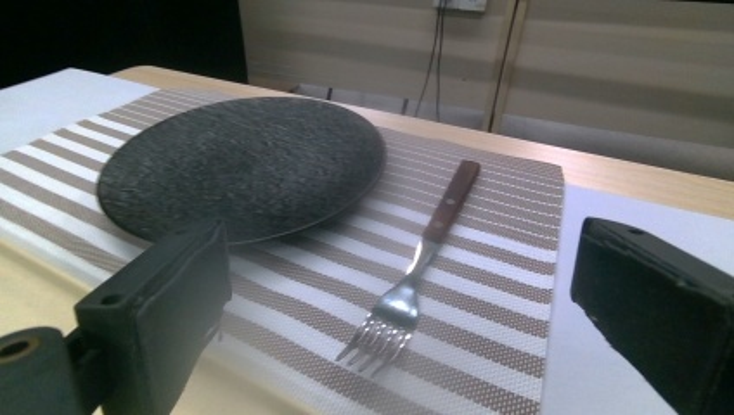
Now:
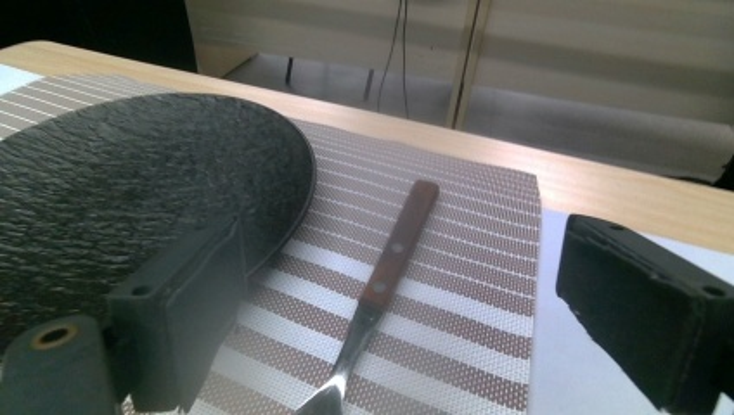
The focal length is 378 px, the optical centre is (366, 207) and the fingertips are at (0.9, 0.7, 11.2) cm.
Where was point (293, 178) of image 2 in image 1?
[368, 154]
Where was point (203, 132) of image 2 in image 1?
[292, 125]
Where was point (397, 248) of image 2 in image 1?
[450, 201]
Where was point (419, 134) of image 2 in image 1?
[460, 134]
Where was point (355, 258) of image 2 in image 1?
[417, 210]
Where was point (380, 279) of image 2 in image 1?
[439, 220]
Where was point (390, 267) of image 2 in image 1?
[445, 213]
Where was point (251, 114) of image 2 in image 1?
[330, 112]
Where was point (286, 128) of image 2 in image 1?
[358, 121]
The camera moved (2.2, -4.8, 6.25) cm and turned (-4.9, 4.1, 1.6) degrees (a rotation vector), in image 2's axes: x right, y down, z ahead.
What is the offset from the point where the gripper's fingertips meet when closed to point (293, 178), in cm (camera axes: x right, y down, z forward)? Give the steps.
Same point in image 1: (368, 154)
Lens distortion: small
With the camera's turn undone = (368, 154) rotated by (4.9, -4.1, -1.6) degrees = (339, 121)
Shift in y = 121 − 178 = -57 px
Pixels from centre = 121 − 207 = -86 px
Depth = (focal length × move down − pixels from centre × move ahead) ÷ shift = (378 × (-4.8) − (-86) × 6.25) ÷ (-57) = (-1814.4 − (-537.5)) ÷ (-57) = -1276.9 ÷ (-57) = 22.4 cm
Right of the camera = (x − centre x) × depth ÷ focal length = (293 − 366) × 22.4 ÷ 378 = -4.3 cm
Down from the camera = (y − centre y) × depth ÷ focal length = (178 − 207) × 22.4 ÷ 378 = -1.7 cm
From the fingertips = (right, down, depth) − fingertips = (-4.3, -1.7, 22.4) − (0.9, 0.7, 11.2) = (-5.2, -2.4, 11.2) cm
Would closing now pinch that exact spot? no
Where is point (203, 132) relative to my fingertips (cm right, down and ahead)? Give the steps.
Same point in image 1: (292, 125)
Lens distortion: small
With the camera's turn undone = (292, 125) rotated by (4.9, -4.1, -1.6) degrees = (259, 91)
Shift in x = 259 − 203 = 56 px
Pixels from centre = 259 − 366 = -107 px
Depth = (focal length × move right − pixels from centre × move ahead) ÷ shift = (378 × 2.2 − (-107) × 6.25) ÷ 56 = (831.6 − (-668.75)) ÷ 56 = 1500.35 ÷ 56 = 26.8 cm
Right of the camera = (x − centre x) × depth ÷ focal length = (203 − 366) × 26.8 ÷ 378 = -11.6 cm
Down from the camera = (y − centre y) × depth ÷ focal length = (132 − 207) × 26.8 ÷ 378 = -5.3 cm
From the fingertips = (right, down, depth) − fingertips = (-11.6, -5.3, 26.8) − (0.9, 0.7, 11.2) = (-12.5, -6.0, 15.6) cm
Would closing now pinch that exact spot? no
